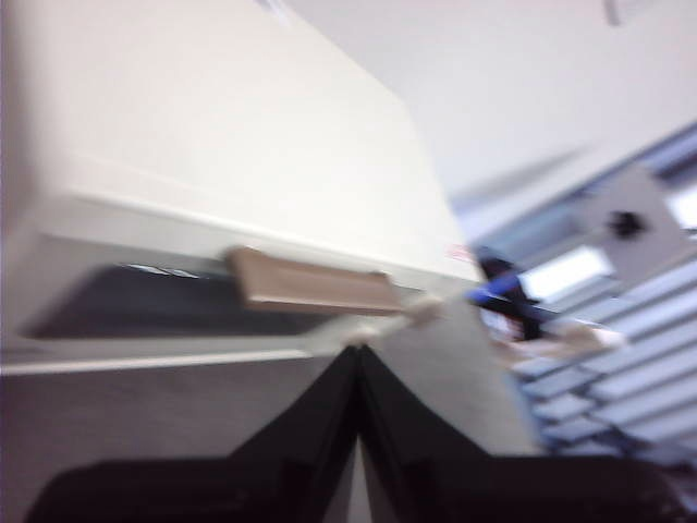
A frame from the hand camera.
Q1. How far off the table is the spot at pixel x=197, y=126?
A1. Its height is 0.0 in.

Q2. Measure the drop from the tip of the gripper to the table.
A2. The drop is 2.3 in.

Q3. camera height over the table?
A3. It's 5.0 in up.

